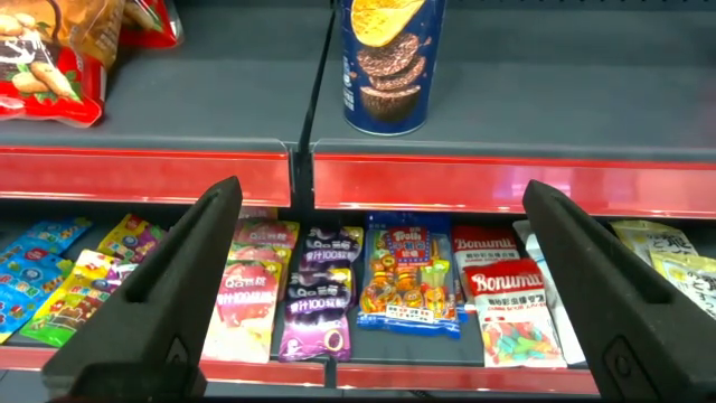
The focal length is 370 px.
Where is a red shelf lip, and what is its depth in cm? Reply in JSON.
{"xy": [361, 180], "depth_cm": 26.1}
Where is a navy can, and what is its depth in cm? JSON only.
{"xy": [392, 27], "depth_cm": 21.6}
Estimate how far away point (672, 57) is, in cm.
36.8
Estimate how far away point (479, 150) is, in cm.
25.7
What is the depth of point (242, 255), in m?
0.650
